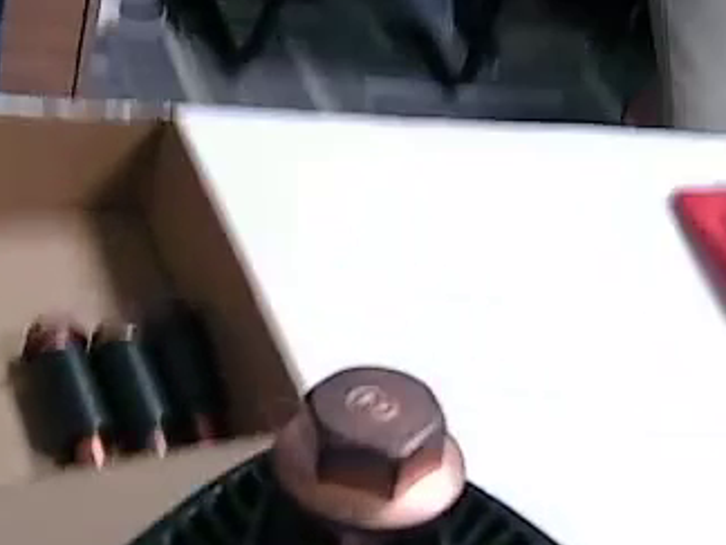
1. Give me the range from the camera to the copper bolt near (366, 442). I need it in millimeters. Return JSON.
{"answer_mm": 109}
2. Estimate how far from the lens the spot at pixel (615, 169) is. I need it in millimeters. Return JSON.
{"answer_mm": 547}
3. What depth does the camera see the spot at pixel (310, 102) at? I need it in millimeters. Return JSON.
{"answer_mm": 1826}
